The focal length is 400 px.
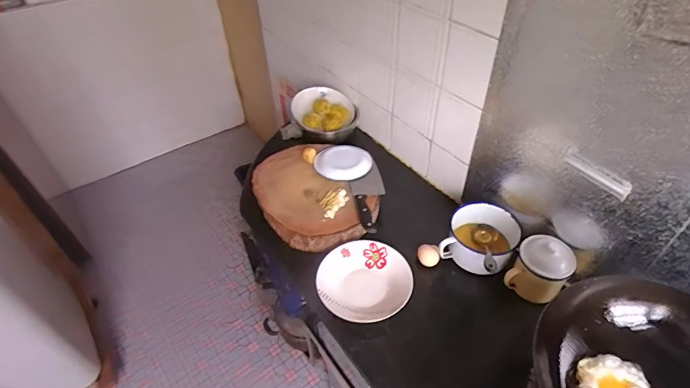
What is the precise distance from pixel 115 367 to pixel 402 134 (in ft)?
4.165

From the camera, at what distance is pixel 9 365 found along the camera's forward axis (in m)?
1.123

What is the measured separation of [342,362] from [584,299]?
1069 millimetres

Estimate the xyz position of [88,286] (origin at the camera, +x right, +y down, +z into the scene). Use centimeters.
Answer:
(-103.1, 37.2, 165.2)

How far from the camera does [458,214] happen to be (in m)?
0.886

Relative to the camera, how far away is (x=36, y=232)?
4.916 ft

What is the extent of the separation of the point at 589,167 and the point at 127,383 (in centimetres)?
156.5

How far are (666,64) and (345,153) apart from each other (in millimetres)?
679

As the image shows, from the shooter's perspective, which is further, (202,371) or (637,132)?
(202,371)

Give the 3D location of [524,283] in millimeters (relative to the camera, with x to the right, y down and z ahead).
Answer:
(366, 182, 806)

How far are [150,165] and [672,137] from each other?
240.2cm

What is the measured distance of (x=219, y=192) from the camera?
2.101m

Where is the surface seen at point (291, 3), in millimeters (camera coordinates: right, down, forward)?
(-184, -664, 1412)

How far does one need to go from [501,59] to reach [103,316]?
170.4 centimetres

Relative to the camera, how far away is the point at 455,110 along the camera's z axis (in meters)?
0.939

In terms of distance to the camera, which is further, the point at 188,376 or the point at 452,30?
the point at 188,376

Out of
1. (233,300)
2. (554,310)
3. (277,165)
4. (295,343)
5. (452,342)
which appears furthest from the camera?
(233,300)

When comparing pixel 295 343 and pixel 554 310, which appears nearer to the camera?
pixel 554 310

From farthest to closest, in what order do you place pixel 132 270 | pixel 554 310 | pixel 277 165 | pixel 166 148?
pixel 166 148, pixel 132 270, pixel 277 165, pixel 554 310

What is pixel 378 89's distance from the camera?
4.956ft

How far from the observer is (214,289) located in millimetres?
1725

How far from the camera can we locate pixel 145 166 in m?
2.304

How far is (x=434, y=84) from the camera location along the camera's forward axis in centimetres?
91.5
